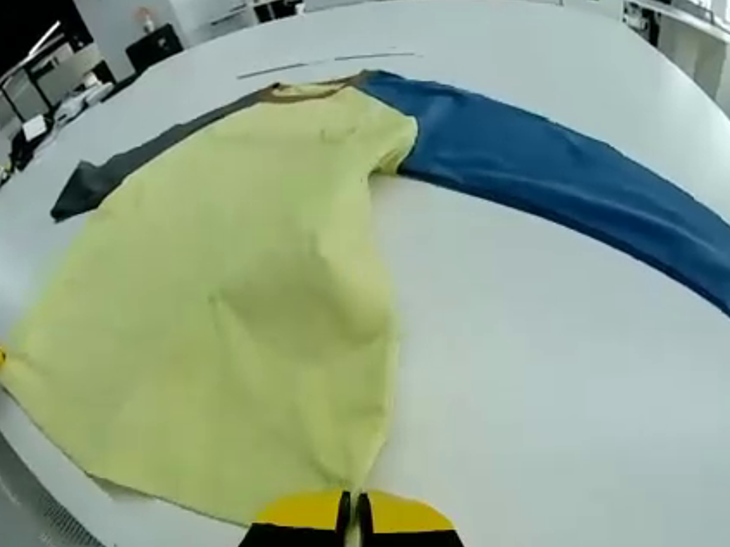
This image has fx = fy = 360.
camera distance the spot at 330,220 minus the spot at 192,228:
-31 mm
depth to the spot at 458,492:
116 mm
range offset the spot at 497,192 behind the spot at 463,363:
62 mm
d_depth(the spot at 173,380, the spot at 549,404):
34 mm
